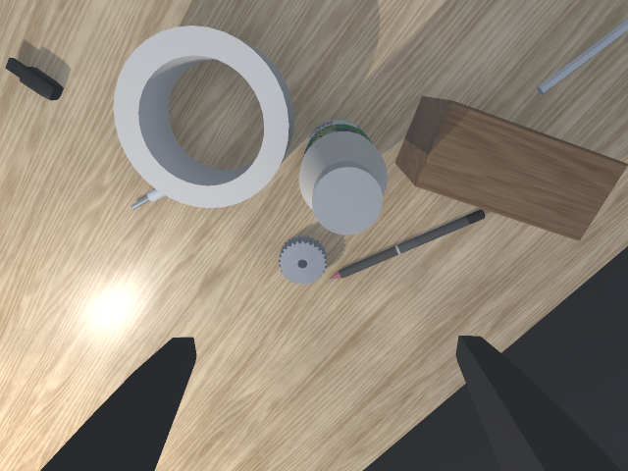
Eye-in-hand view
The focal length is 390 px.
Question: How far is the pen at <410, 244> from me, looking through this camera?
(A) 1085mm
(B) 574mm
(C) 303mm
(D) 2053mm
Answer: (C)

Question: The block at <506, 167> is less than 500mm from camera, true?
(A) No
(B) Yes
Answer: (B)

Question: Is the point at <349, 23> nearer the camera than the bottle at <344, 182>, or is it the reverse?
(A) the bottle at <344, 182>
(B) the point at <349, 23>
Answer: (A)

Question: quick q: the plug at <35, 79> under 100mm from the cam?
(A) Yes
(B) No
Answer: (B)

